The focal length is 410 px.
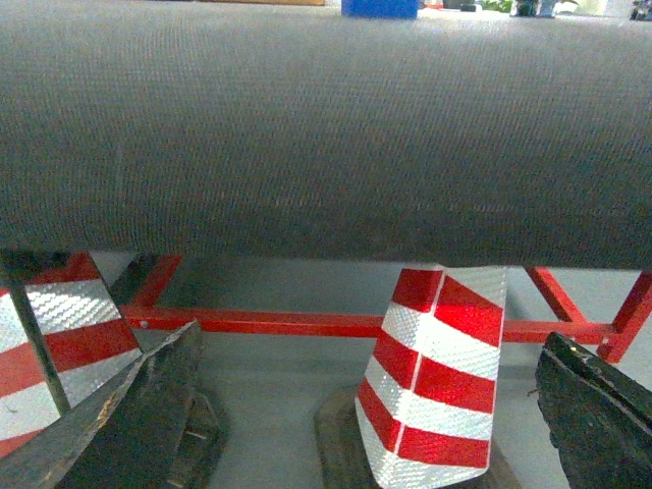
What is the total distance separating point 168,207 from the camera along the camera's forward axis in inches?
5.16

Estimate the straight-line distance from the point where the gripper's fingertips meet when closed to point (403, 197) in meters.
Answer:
0.053

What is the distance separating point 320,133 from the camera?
124mm

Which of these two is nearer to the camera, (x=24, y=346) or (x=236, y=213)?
(x=236, y=213)

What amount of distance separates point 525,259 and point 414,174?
0.193 ft

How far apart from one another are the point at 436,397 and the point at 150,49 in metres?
0.589

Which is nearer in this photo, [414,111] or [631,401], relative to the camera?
[631,401]

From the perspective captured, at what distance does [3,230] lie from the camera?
0.510ft

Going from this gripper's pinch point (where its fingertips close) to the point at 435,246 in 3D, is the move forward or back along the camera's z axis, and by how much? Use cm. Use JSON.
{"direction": "forward", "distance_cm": 4.6}

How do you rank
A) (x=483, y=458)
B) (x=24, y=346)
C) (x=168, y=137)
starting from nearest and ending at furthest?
1. (x=168, y=137)
2. (x=24, y=346)
3. (x=483, y=458)

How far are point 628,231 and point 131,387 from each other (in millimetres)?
153

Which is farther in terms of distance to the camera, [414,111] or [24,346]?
[24,346]

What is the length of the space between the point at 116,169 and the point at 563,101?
141 millimetres

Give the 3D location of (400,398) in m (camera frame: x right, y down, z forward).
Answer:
(0.097, 0.217, 0.615)

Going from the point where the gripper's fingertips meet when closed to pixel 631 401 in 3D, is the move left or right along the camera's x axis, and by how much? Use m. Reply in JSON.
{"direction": "right", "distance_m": 0.045}

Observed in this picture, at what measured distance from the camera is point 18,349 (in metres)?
0.402

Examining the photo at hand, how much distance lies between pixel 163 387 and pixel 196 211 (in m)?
0.065

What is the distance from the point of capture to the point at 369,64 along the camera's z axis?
0.429 feet

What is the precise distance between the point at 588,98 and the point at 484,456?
70.3cm

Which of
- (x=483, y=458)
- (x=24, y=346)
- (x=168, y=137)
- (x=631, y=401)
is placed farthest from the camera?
(x=483, y=458)

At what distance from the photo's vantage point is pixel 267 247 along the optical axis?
0.477ft

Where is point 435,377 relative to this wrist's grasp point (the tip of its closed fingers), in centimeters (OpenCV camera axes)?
(13.4, 15.4, 48.9)

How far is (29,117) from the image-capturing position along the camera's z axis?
12.1cm

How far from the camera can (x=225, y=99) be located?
0.123 m

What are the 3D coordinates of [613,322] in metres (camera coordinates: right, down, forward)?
(0.708, 0.175, 1.043)

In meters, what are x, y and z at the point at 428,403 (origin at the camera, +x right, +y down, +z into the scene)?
(0.137, 0.222, 0.608)

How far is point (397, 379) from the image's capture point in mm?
627
